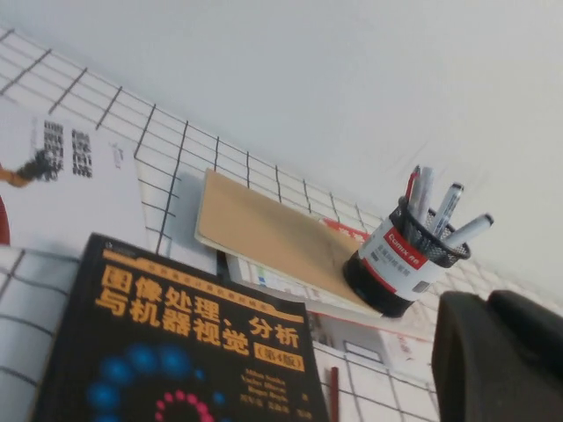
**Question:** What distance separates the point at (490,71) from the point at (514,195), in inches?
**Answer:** 8.1

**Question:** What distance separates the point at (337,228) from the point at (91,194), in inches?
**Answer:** 12.7

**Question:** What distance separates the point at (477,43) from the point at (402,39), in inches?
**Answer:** 3.9

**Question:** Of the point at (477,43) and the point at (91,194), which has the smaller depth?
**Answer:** point at (91,194)

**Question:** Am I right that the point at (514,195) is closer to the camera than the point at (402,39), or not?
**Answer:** No.

